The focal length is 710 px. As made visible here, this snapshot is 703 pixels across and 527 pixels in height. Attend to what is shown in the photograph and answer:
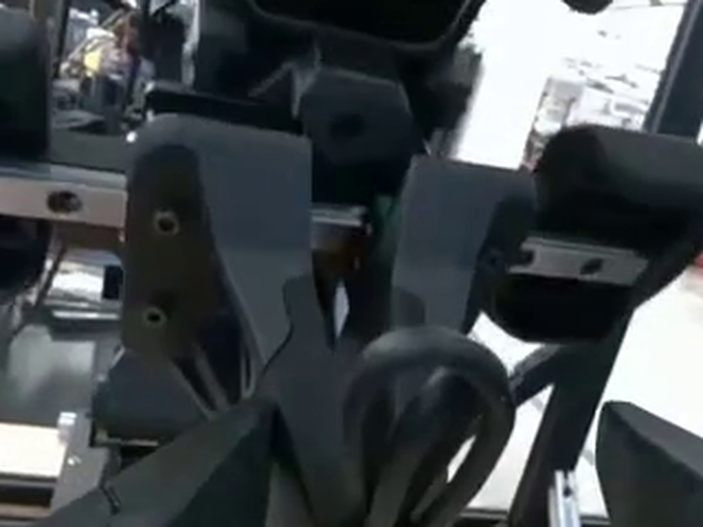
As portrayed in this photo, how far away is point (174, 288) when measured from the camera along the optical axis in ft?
0.451

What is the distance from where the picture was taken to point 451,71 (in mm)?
161

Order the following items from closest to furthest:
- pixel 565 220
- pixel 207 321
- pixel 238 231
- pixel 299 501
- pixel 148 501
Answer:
pixel 148 501, pixel 299 501, pixel 238 231, pixel 207 321, pixel 565 220

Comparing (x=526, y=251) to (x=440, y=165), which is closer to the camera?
(x=440, y=165)

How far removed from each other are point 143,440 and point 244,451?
1.594 feet

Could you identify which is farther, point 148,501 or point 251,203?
point 251,203

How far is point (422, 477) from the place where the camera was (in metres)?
0.100

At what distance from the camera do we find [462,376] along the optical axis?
0.103 meters

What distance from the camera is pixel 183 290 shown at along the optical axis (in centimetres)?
13.8

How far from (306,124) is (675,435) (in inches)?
3.65

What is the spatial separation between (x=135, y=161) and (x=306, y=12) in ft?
0.165

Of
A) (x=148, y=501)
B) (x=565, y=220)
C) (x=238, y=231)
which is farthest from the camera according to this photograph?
(x=565, y=220)

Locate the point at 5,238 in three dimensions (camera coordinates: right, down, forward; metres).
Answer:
(-0.072, -0.005, 0.150)

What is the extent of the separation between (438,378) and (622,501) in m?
0.031

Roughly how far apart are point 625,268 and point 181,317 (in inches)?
4.22

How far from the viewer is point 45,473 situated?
61.8 centimetres

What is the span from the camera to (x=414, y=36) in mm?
154

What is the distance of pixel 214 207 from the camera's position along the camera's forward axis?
0.120 metres

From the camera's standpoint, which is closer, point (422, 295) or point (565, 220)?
point (422, 295)

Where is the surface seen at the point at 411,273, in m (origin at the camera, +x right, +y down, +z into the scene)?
(0.011, 0.002, 0.129)

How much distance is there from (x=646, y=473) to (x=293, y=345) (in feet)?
0.176

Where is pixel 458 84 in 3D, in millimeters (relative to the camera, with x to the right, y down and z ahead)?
(24, -40, 162)

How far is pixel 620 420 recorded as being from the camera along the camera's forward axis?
3.70 inches
